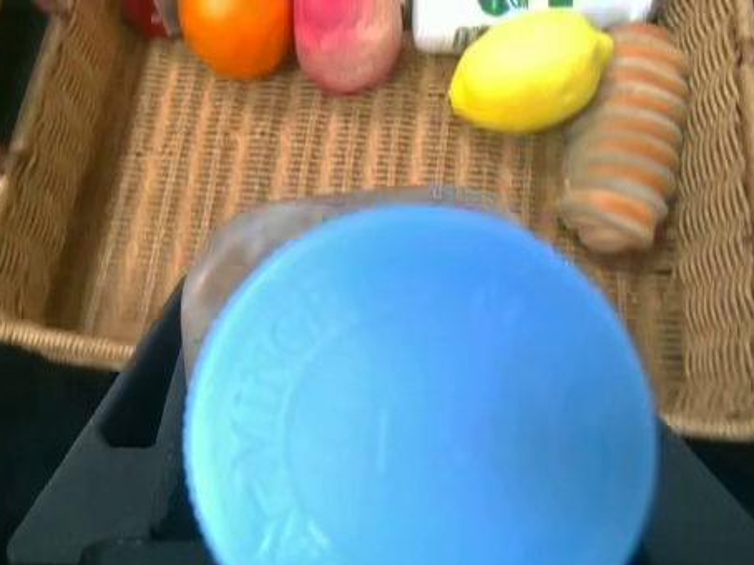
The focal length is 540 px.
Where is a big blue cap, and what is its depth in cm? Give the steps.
Position in the image: (424, 441)
Edges: (188, 402), (651, 402)
Apparent size = 651 - 188 = 463 px
True size ≈ 5.0 cm
Distance = focal length · true size / apparent size = 540 · 5.0 / 463 = 5.8 cm
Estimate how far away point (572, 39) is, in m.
0.292
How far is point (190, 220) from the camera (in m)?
0.349
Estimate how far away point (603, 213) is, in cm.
30.4
